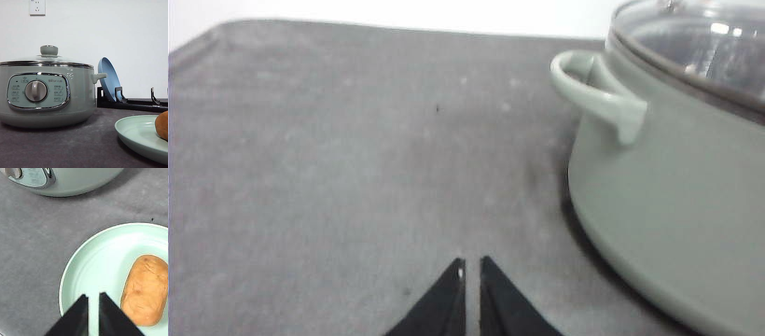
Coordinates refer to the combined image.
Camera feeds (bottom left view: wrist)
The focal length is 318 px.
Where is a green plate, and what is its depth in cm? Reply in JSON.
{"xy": [94, 271], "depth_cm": 44.0}
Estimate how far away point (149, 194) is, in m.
0.506
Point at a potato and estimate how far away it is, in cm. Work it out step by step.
Location: (147, 289)
Endpoints: (125, 284), (166, 296)
Span in the image = sqrt((166 - 125)^2 + (296 - 284)^2) = 43 px
Physical span: about 4.9 cm
Depth = focal length * physical span / span in the image = 318 * 4.9 / 43 = 36.2 cm
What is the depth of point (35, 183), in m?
0.467
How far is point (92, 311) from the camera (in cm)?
41.1
